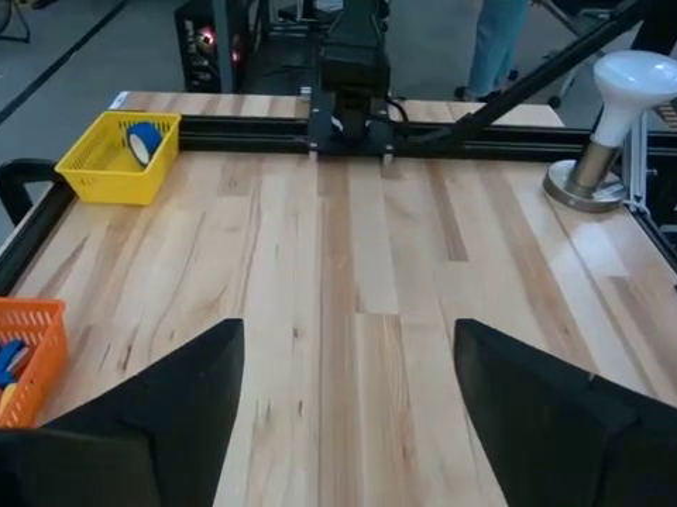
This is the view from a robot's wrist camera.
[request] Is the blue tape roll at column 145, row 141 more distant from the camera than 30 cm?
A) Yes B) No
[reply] A
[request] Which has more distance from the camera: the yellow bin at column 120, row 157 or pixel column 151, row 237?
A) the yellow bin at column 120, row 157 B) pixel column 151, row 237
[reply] A
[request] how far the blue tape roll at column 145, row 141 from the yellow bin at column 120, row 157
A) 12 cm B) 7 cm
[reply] B
